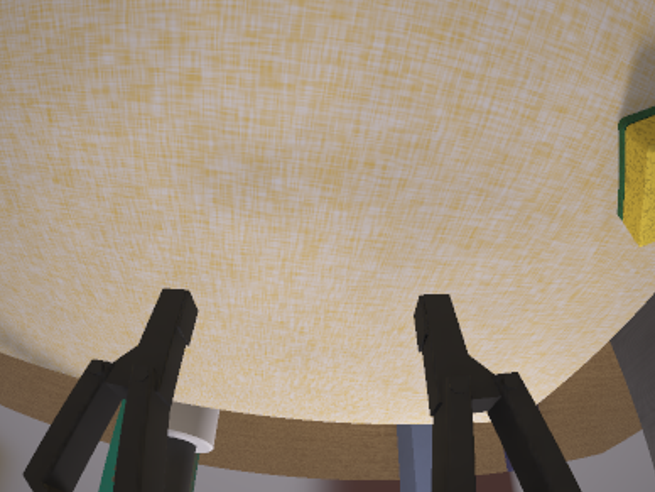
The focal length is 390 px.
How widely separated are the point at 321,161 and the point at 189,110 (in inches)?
2.44

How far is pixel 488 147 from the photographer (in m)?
0.162

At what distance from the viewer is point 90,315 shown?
270 millimetres

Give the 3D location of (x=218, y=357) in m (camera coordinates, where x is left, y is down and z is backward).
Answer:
(0.087, 0.089, -0.299)

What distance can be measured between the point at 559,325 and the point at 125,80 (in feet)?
1.047

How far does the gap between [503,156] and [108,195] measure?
0.199 metres

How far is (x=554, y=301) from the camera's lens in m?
0.242

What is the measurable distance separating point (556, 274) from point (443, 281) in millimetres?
77

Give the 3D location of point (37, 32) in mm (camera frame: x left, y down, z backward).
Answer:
(129, -91, -123)

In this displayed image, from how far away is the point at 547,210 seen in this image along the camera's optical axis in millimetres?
186

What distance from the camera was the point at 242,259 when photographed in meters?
0.217

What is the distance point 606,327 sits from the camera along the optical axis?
0.269 metres

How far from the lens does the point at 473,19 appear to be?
0.404ft

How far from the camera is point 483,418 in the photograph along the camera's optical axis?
1.297ft

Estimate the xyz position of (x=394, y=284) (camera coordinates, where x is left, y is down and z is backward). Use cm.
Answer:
(-3.9, 2.3, -22.9)

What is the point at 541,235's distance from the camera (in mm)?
199
